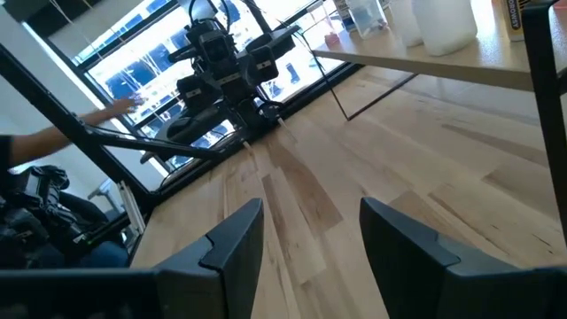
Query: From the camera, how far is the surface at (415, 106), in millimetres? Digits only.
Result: 464
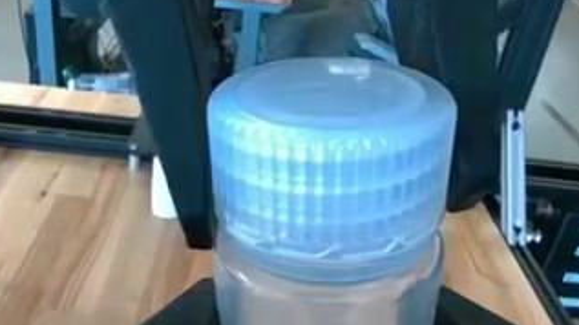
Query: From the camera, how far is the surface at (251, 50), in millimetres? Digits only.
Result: 1691
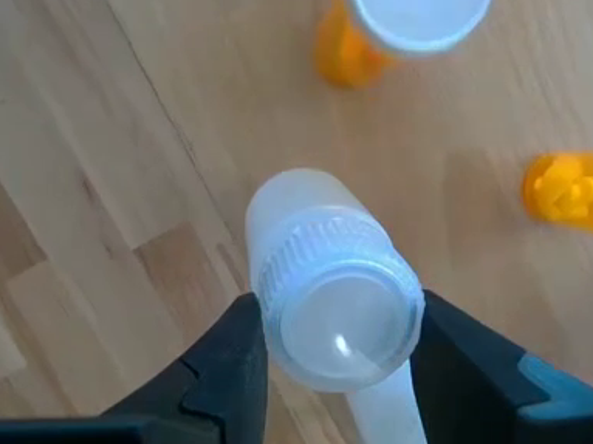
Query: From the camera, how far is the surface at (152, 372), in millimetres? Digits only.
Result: 301
